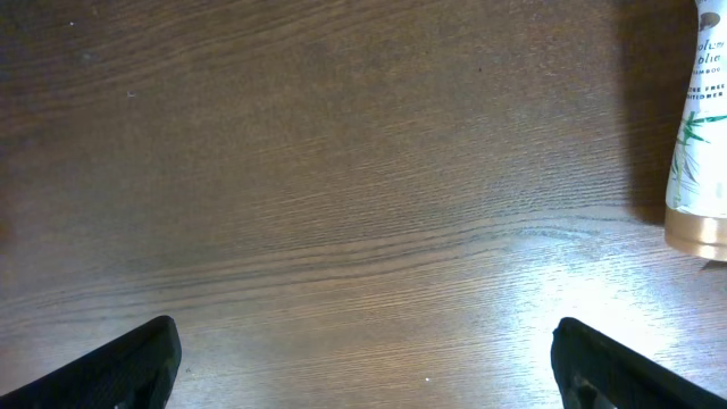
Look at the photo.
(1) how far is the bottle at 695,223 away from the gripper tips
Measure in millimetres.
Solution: 225 millimetres.
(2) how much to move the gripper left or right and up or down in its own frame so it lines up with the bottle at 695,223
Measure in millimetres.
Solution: 191 millimetres right; 26 millimetres down.
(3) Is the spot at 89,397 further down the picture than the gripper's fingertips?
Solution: Yes.
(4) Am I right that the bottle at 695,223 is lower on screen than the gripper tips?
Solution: No.
